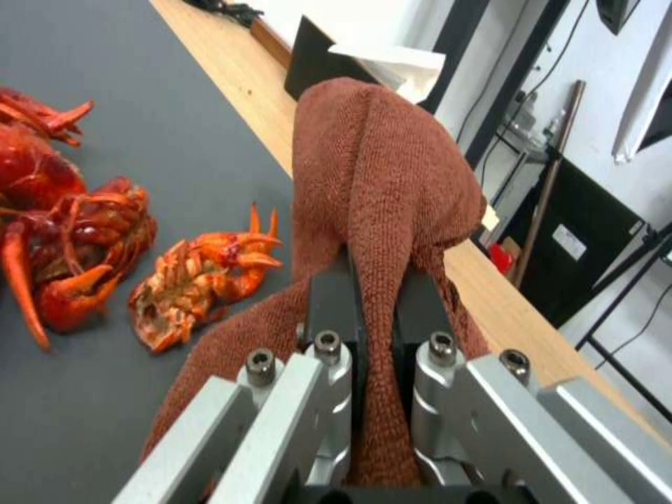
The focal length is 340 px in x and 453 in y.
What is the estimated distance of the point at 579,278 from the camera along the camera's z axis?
2088mm

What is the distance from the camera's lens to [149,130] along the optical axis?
0.853ft

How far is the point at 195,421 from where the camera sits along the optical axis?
0.224ft

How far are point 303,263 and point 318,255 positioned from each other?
12 millimetres

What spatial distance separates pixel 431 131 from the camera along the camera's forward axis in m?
0.142

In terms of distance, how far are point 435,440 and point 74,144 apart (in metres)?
0.218

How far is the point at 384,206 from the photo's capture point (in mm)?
119

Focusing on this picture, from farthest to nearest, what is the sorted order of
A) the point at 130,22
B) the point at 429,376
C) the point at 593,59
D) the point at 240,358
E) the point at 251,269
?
the point at 593,59, the point at 130,22, the point at 251,269, the point at 240,358, the point at 429,376

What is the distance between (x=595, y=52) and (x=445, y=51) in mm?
2004

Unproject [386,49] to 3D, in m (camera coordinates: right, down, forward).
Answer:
(0.060, -0.183, 0.406)

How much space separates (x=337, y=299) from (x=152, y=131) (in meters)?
0.227

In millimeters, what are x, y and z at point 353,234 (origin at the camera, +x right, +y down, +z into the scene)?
(6, -5, 119)

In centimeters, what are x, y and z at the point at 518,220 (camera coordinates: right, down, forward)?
(123.0, -16.8, 229.7)

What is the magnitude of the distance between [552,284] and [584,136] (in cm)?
70.8

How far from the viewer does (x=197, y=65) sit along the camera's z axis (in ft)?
1.284

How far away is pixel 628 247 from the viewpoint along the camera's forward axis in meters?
1.942

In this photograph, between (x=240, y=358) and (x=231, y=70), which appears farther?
(x=231, y=70)

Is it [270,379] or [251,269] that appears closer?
[270,379]

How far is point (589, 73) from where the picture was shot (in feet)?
6.560

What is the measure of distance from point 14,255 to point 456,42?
0.616 metres

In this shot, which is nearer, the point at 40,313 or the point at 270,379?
the point at 270,379

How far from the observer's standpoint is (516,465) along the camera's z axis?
6.2 centimetres

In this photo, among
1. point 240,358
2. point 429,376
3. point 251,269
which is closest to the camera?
point 429,376
